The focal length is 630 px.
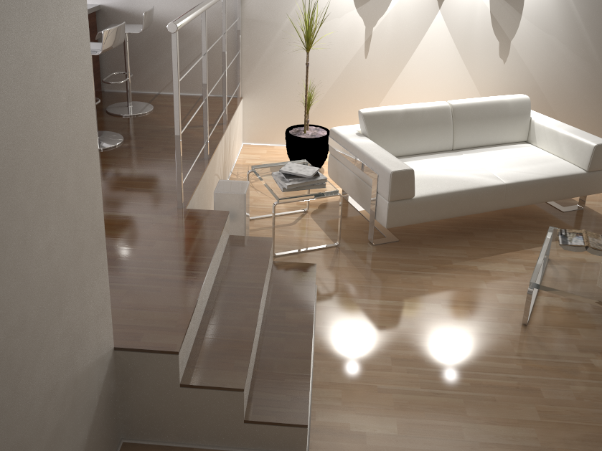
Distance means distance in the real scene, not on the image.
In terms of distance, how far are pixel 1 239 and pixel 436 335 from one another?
7.84ft

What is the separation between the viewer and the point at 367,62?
537 centimetres

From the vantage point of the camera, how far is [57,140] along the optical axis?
5.80 ft

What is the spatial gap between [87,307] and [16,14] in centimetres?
105

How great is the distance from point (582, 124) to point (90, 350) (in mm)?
4794

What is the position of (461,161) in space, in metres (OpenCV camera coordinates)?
(1.14, -0.45, 4.46)

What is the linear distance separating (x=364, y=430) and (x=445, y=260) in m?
1.54

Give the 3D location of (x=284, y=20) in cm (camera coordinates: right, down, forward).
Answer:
(-14, -176, 523)

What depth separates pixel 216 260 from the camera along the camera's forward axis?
3.20 meters

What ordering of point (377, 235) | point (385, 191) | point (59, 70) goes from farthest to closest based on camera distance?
point (377, 235) → point (385, 191) → point (59, 70)

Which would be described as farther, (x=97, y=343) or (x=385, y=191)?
(x=385, y=191)

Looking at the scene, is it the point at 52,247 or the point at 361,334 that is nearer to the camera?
the point at 52,247

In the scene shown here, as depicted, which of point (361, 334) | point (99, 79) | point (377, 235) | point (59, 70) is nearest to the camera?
point (59, 70)

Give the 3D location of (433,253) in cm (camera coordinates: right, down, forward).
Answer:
(85, 17, 411)

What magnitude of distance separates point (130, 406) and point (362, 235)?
2111 millimetres

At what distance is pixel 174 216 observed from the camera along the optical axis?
3.44 metres

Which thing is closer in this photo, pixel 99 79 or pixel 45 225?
pixel 45 225

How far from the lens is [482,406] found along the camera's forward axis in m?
2.94

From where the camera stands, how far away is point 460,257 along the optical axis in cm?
408

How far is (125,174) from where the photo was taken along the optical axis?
3.93 metres

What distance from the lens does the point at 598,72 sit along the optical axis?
209 inches

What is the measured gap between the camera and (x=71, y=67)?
1.81m

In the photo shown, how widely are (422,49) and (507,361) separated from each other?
9.83ft
